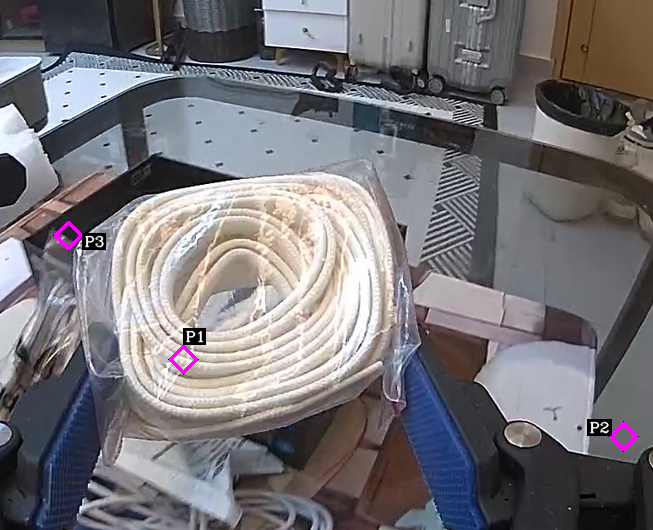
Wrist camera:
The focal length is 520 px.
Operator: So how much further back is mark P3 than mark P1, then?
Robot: 168 millimetres
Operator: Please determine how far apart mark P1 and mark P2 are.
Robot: 268 millimetres
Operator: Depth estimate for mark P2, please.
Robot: 256 millimetres
